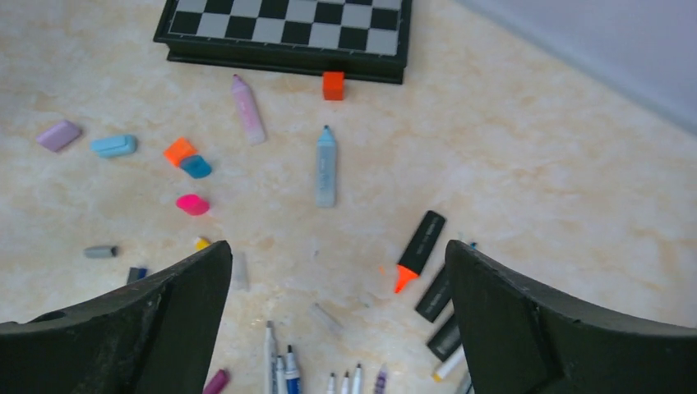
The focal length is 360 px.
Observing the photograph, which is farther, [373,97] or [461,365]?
[373,97]

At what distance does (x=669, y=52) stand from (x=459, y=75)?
9.37 inches

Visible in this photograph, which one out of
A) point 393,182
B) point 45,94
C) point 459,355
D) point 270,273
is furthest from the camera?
point 45,94

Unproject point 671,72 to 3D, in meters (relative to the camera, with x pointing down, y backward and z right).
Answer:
(-0.155, -0.429, 0.395)

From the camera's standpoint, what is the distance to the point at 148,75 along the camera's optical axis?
0.466m

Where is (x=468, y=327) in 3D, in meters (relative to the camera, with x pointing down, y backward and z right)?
(0.045, -0.123, 0.041)

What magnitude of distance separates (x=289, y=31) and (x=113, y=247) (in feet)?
1.072

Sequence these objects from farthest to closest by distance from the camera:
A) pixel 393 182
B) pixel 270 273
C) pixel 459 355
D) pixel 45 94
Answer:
pixel 45 94 → pixel 393 182 → pixel 270 273 → pixel 459 355

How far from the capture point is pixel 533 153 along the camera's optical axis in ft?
1.427

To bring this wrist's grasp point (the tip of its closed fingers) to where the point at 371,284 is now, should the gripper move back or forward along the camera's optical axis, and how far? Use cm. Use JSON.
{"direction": "forward", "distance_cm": 23.9}

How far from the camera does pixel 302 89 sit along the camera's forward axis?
18.11 inches

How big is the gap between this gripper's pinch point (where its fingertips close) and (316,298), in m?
0.252

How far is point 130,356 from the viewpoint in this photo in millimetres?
77

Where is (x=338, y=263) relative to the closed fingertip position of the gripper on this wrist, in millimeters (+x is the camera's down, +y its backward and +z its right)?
(51, -245, -8)

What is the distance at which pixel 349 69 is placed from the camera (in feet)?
1.481

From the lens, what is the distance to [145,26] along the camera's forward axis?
1.605 ft

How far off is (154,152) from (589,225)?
1.724 ft

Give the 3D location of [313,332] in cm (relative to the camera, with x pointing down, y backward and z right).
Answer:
(14.0, -37.3, -3.7)

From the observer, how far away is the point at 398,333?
373 millimetres

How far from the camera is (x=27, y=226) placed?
406 millimetres

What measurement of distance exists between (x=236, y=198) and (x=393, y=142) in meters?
0.200

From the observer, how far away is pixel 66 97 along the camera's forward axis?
0.456 metres

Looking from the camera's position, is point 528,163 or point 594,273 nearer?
point 594,273

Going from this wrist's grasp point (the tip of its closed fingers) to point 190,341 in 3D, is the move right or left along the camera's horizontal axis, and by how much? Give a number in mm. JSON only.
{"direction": "left", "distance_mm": 44}

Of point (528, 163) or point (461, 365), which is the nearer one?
point (461, 365)

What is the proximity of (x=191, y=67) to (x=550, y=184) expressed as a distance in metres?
0.479

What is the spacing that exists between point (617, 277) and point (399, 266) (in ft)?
0.804
